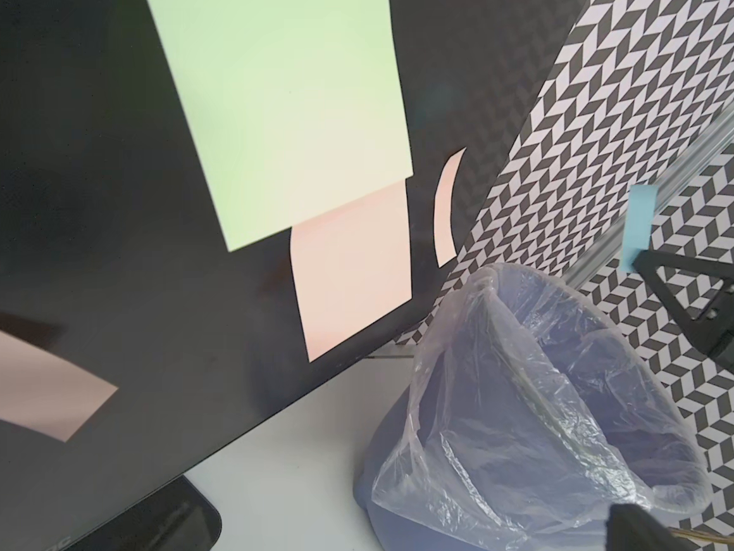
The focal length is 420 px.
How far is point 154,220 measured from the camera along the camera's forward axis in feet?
0.39

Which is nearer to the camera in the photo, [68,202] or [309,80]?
[68,202]

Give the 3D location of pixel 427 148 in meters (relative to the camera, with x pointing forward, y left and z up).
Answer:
(0.204, -0.030, 0.057)

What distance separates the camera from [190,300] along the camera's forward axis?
0.15m

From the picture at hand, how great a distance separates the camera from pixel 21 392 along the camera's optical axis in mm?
118

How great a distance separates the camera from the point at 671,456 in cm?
38.1

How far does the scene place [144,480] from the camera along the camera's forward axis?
0.19 m

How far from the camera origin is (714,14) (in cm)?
47.3

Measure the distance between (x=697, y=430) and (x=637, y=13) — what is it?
572 mm

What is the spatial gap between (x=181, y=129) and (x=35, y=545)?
157 mm

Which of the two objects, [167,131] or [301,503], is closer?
[167,131]

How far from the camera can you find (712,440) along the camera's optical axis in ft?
2.09

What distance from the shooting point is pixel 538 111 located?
465 mm

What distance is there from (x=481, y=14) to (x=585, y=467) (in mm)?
263

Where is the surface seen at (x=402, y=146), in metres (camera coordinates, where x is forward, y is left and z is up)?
(0.181, -0.016, 0.052)

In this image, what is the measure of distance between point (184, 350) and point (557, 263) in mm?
729

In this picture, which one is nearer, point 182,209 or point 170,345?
point 182,209

